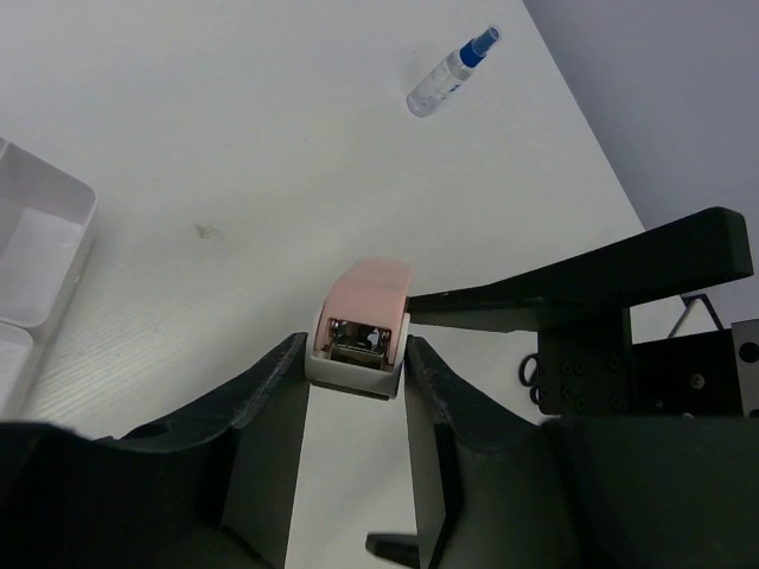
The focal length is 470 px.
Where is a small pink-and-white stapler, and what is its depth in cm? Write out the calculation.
Pixel: (357, 338)
Edges: (318, 316), (406, 332)
Span in pixels = √((406 − 318)² + (332 − 316)²) = 89 px
True span ≈ 2.5 cm
Distance from the camera = focal length × true span / span in pixels = 470 × 2.5 / 89 = 13.2 cm
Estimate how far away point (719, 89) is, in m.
0.64
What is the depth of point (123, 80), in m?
0.38
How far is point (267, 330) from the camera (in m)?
0.39
